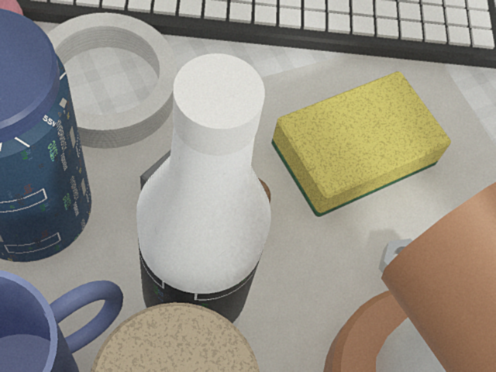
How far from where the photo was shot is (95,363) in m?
0.269

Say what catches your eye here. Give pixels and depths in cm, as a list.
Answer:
- bottle (206, 193): 25.8 cm
- mug (33, 326): 38.8 cm

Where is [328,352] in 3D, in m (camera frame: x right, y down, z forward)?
(0.049, 0.101, 0.420)

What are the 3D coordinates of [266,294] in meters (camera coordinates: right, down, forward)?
(0.012, 0.069, 0.439)

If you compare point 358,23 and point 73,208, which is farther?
point 358,23

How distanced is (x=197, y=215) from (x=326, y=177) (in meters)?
0.191

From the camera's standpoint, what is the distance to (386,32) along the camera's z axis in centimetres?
53.0

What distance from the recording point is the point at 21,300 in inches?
13.60

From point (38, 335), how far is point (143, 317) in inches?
6.11

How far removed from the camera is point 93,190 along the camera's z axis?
0.459 metres

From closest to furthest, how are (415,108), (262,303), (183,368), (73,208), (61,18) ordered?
(183,368) < (73,208) < (262,303) < (415,108) < (61,18)

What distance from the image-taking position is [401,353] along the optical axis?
34.5cm

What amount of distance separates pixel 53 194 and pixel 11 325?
8.2 centimetres

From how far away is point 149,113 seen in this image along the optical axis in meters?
0.464

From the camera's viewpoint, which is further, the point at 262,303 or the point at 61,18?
the point at 61,18

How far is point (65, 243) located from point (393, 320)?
204mm

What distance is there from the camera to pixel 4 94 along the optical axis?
309 mm

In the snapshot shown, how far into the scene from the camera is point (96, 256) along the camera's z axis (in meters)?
0.438
